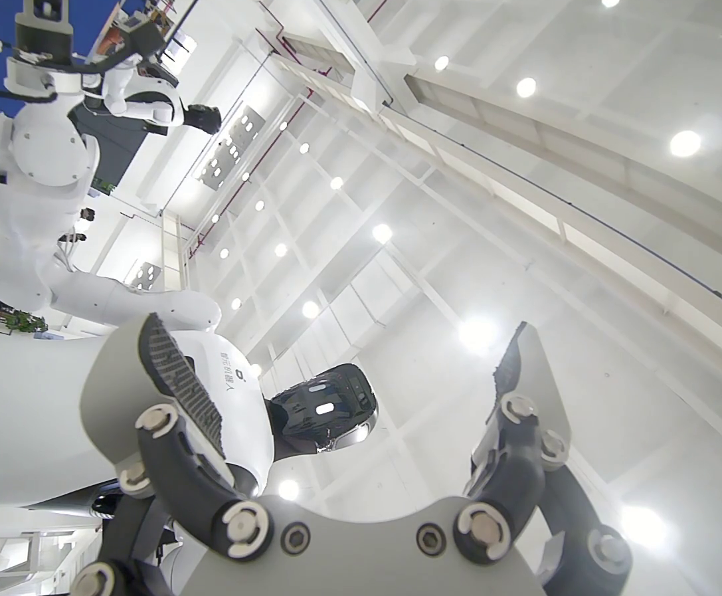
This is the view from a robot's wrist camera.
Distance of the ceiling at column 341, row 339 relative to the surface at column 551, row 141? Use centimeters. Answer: 398.3 centimeters
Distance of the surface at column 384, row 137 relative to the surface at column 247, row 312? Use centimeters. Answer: 453.8 centimeters
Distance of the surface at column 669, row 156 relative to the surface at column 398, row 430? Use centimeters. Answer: 403.2 centimeters
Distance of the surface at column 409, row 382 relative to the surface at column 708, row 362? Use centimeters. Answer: 298.6 centimeters
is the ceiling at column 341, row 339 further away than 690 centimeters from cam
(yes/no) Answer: no
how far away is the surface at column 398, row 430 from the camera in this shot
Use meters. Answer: 3.975 meters
